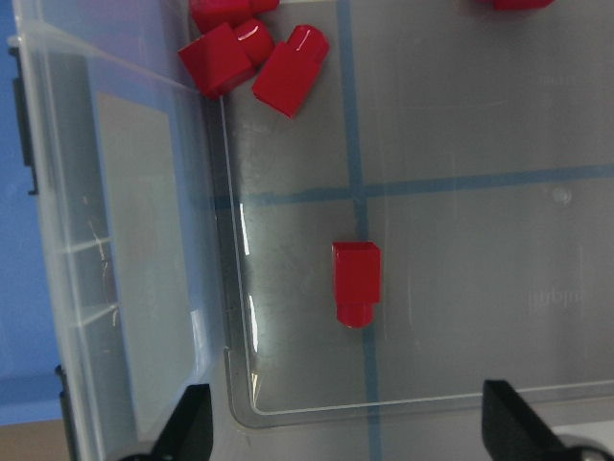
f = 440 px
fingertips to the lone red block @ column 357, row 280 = Right by 1.9 centimetres, up by 0.9 centimetres, forward by 14.2 centimetres.
